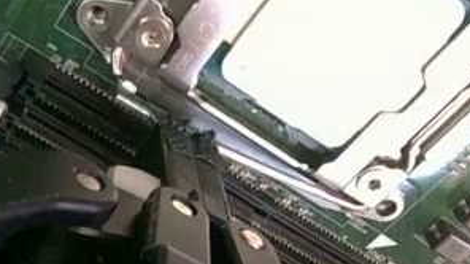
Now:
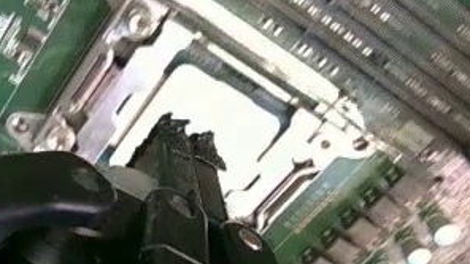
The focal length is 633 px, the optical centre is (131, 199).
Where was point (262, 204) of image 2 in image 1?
[419, 133]
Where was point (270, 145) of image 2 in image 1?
[445, 45]
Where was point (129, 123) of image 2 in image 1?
[252, 10]
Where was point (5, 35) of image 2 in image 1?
out of view
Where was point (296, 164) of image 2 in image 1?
out of view
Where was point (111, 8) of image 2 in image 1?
out of view
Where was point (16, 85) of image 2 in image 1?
out of view
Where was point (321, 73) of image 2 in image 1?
out of view
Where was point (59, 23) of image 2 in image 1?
out of view
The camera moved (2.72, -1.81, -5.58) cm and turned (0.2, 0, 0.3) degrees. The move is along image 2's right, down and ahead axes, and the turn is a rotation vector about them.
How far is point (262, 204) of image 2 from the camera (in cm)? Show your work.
In image 1: (419, 133)
Lens distortion: small
Without the rotation = (419, 133) rotated by (-0.2, 0, -0.3) degrees = (419, 134)
Parallax in x = 419 - 262 = 157 px
Pixels from centre = 419 - 131 = 288 px
Depth = (focal length × move right - pixels from centre × move ahead) / parallax = (633 × 2.72 - 288 × (-5.58)) / 157 = (1721.76 - (-1607.04)) / 157 = 3328.8 / 157 = 21.2 cm
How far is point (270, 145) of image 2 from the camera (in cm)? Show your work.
In image 1: (445, 45)
Lens distortion: small
Without the rotation = (445, 45) rotated by (-0.2, 0, -0.3) degrees = (444, 46)
Parallax in x = 444 - 270 = 174 px
Pixels from centre = 444 - 131 = 313 px
Depth = (focal length × move right - pixels from centre × move ahead) / parallax = (633 × 2.72 - 313 × (-5.58)) / 174 = (1721.76 - (-1746.54)) / 174 = 3468.3 / 174 = 19.9 cm
